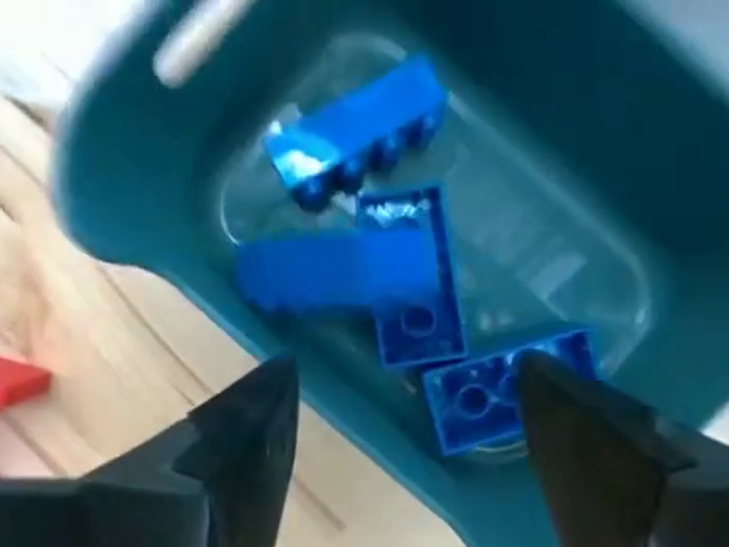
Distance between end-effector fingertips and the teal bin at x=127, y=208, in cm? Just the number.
9.6
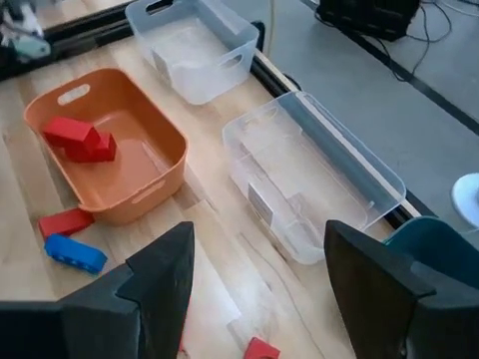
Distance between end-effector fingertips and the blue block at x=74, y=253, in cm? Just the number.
32.1
